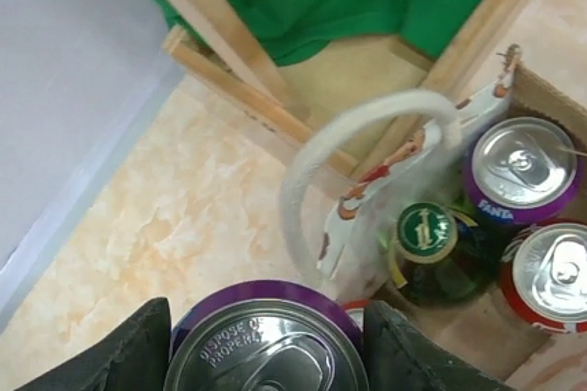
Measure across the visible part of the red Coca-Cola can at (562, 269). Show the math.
Real span ≈ 6.1 cm
Opposite edges: (562, 221), (562, 332)
Span in the image = 332 - 221 = 111 px
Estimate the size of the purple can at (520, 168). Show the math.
Real span ≈ 6.1 cm
Opposite edges: (508, 119), (534, 222)
Span in the image = √((534 - 508)² + (222 - 119)²) = 106 px
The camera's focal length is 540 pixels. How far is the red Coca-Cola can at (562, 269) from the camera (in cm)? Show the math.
Depth = focal length × real span / span in the image = 540 × 6.1 / 111 = 29.7 cm
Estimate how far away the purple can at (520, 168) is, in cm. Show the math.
Depth = focal length × real span / span in the image = 540 × 6.1 / 106 = 31.1 cm
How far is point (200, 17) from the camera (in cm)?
31.0
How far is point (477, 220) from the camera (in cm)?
33.4
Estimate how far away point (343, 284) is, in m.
0.32
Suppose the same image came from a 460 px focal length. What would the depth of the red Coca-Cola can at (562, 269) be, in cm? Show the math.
Depth = focal length × real span / span in the image = 460 × 6.1 / 111 = 25.3 cm
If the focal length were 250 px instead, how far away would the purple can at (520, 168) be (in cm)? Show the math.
Depth = focal length × real span / span in the image = 250 × 6.1 / 106 = 14.4 cm
